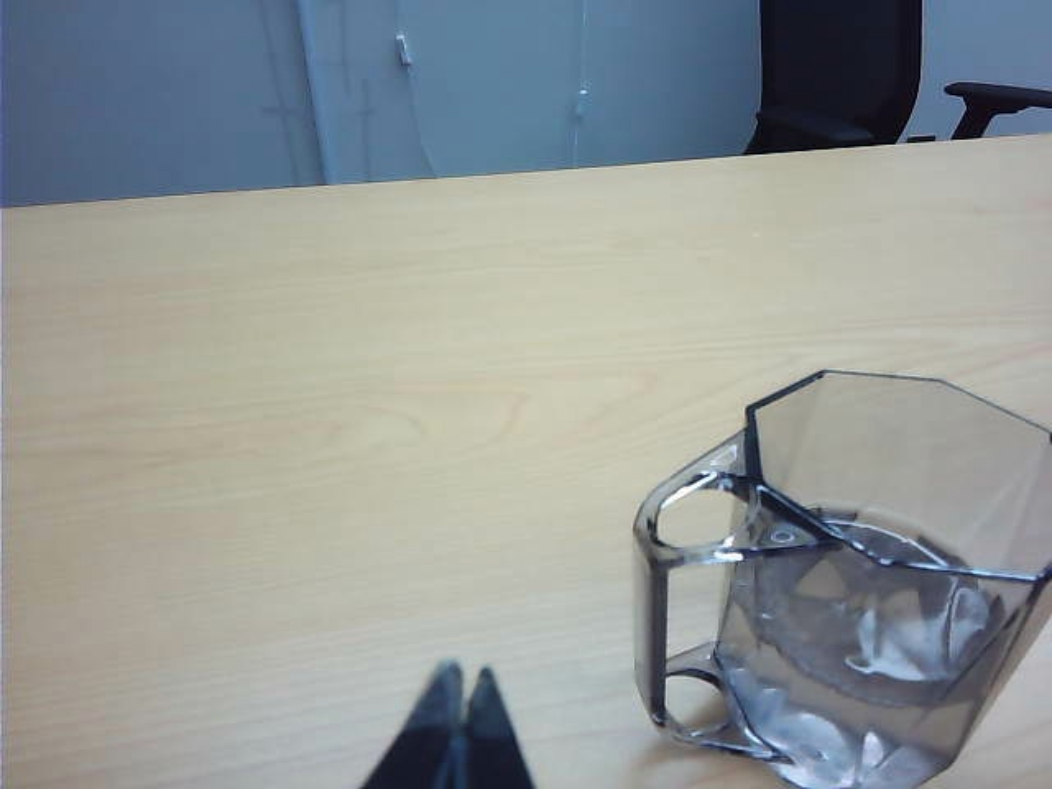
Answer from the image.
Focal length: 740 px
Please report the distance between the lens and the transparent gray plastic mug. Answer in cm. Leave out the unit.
15.4
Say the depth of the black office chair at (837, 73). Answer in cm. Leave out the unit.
156.3
